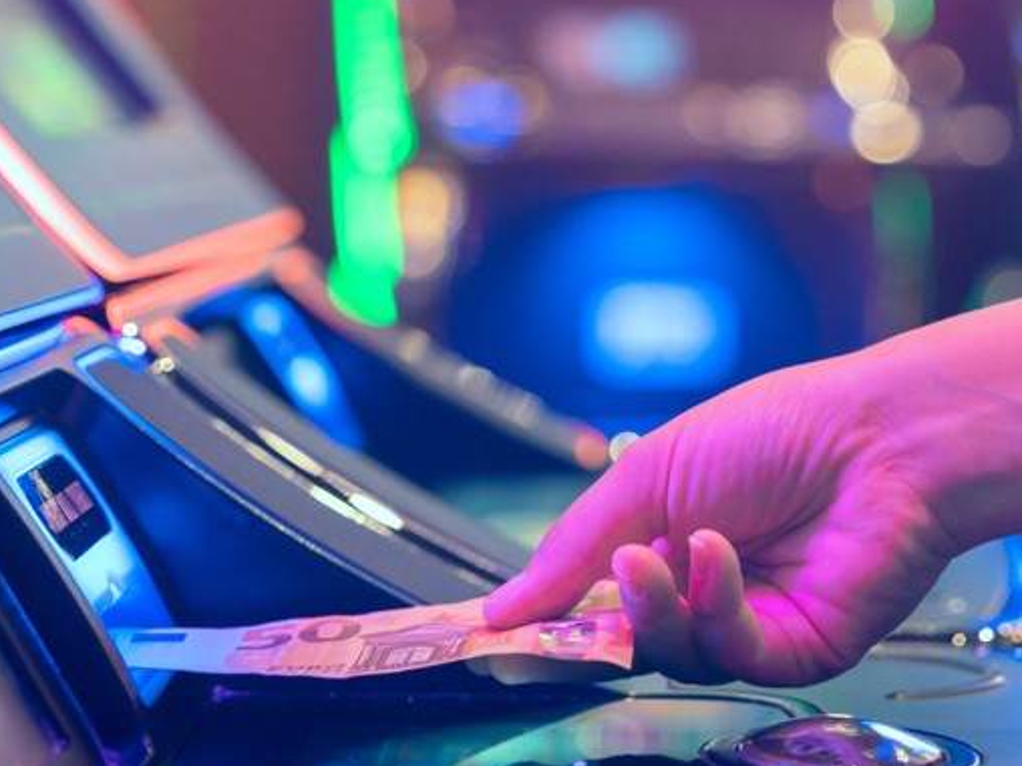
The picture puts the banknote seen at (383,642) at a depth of 106 centimeters.
